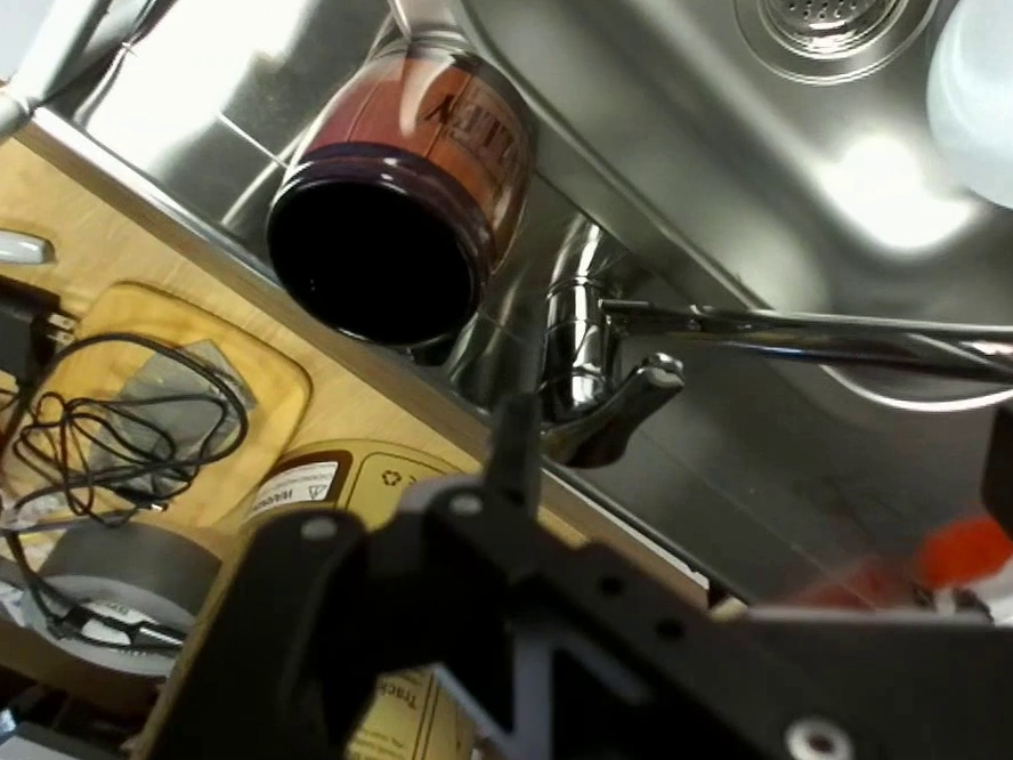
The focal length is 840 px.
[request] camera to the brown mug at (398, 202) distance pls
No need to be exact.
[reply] 31 cm
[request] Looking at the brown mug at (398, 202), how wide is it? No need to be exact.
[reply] 9 cm
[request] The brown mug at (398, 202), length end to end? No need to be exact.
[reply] 13 cm
